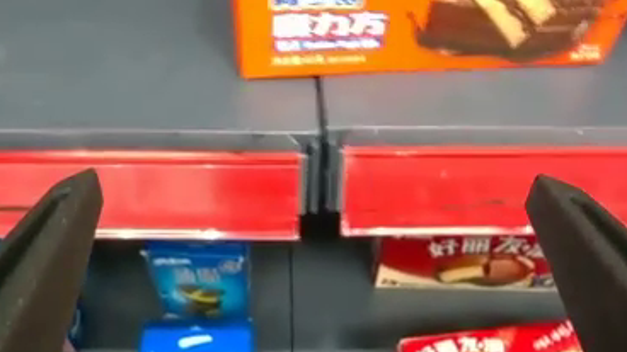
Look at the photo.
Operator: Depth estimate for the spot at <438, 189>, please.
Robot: Roughly 24.4 cm from the viewpoint.
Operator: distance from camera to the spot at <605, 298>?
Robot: Somewhere near 9.9 cm.
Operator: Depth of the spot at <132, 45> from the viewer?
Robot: It's about 28.1 cm away.
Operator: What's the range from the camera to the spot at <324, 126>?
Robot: 24.4 cm.
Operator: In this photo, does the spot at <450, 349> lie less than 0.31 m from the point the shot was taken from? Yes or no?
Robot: No.
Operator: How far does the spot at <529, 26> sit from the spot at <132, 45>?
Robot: Best guess: 18.9 cm.
